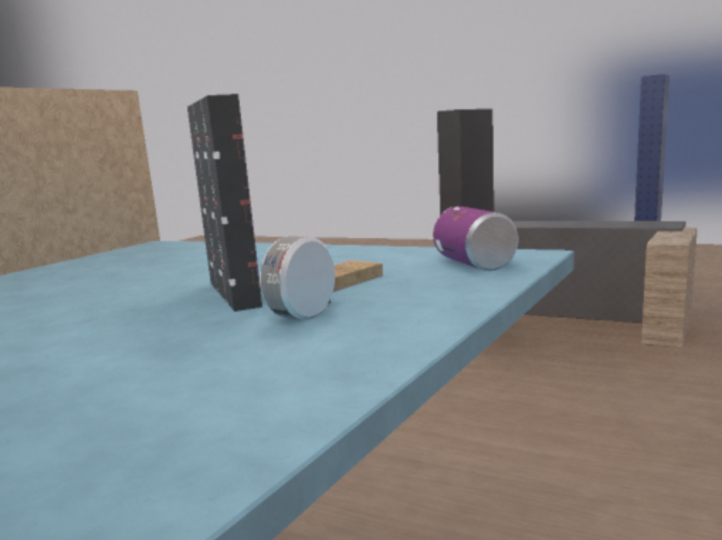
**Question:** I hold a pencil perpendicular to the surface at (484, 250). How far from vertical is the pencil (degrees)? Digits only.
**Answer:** 90

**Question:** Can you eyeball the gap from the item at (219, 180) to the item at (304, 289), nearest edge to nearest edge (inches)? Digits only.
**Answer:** 2.1

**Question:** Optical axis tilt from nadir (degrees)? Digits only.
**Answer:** 79

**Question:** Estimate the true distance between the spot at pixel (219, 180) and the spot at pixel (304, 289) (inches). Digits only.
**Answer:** 6.0

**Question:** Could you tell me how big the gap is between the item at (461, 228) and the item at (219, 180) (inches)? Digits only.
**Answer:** 10.5

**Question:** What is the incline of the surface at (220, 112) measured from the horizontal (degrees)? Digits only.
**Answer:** 90

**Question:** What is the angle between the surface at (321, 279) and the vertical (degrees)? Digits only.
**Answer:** 0

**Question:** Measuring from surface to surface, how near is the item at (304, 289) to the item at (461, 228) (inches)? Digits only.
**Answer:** 8.1

